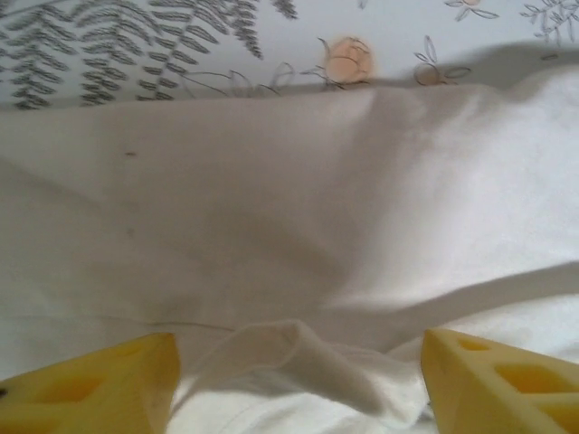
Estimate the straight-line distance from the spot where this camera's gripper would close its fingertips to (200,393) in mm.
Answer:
36

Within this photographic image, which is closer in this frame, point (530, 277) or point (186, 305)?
point (186, 305)

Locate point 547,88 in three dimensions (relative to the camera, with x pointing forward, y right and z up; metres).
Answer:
(0.138, 0.101, 0.051)

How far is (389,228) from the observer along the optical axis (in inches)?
5.28

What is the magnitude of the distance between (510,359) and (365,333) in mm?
63

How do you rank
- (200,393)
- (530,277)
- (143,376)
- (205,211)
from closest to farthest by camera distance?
(143,376) → (200,393) → (205,211) → (530,277)

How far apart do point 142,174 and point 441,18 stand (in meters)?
0.128

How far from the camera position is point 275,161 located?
0.128 metres

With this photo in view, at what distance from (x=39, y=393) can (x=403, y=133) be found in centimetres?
13.1

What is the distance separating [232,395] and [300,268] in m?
0.047

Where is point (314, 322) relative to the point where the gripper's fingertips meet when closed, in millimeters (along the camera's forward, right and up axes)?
(35, 6, -4)

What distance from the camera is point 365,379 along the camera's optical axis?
0.346ft

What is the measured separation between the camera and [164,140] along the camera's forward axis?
0.401 ft

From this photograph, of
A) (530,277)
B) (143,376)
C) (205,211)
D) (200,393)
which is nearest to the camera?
(143,376)

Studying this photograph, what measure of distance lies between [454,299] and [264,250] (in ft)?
0.258

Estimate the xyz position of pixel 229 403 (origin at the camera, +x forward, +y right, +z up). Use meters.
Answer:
(0.107, -0.019, -0.057)

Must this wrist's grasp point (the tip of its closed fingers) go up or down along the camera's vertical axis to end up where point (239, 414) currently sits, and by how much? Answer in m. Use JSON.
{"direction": "down", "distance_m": 0.027}

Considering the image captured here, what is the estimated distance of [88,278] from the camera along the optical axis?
0.394ft

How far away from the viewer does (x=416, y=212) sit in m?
0.137

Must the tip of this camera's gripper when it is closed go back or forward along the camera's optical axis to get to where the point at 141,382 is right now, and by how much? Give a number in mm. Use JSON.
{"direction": "back", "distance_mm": 19}

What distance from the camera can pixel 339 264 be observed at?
0.129 metres

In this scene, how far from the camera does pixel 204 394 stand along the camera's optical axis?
10.4cm

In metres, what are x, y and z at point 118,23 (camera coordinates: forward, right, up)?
(0.118, -0.059, 0.066)

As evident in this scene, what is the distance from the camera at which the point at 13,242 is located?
4.60 inches

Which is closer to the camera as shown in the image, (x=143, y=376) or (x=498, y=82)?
(x=143, y=376)
